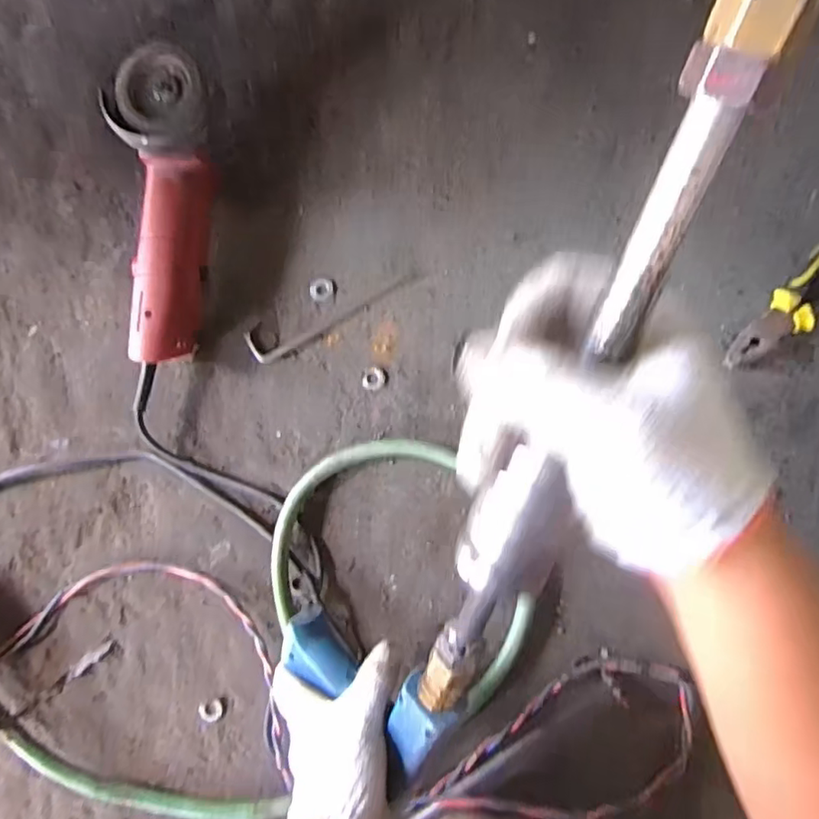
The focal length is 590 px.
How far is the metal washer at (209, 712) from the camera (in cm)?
58.0
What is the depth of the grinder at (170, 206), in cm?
56.2
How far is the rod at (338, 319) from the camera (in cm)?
59.9
